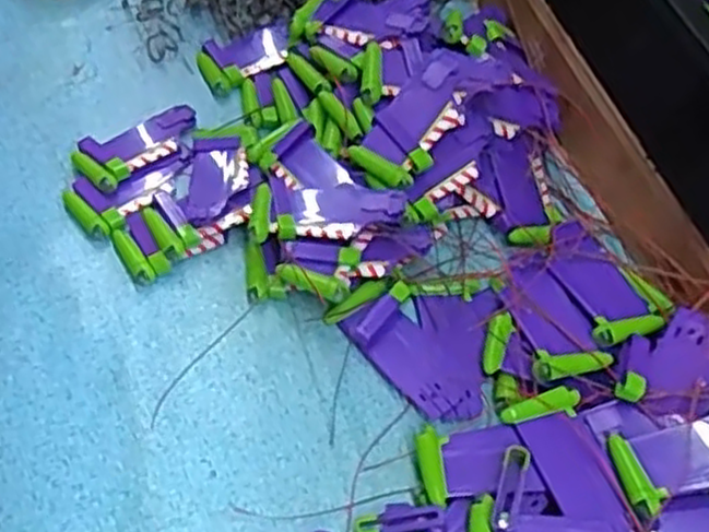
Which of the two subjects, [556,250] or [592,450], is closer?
[592,450]

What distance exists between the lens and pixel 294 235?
475mm

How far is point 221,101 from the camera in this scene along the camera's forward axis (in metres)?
0.57

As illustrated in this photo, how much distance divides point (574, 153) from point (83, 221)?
12.74 inches

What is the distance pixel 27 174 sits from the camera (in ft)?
1.69

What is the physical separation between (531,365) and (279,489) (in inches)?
6.14

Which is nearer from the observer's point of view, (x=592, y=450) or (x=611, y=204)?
(x=592, y=450)

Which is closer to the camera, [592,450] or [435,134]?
[592,450]

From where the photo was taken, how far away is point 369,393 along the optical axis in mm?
465

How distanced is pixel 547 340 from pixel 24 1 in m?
0.46

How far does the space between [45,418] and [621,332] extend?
32.2 centimetres

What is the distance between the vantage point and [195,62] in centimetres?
58.9

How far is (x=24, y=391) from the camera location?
0.43m

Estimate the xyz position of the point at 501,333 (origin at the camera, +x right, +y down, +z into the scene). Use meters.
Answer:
(0.080, 0.038, 0.472)

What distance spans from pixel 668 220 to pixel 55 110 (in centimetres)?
40.4

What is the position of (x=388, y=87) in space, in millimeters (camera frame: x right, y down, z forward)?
(18, -111, 511)

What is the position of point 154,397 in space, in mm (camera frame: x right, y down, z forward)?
(-114, 74, 445)

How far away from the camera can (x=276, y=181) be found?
19.64 inches

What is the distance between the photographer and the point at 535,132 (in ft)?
1.81

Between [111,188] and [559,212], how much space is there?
0.29 m

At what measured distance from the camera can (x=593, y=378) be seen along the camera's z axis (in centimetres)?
46.0
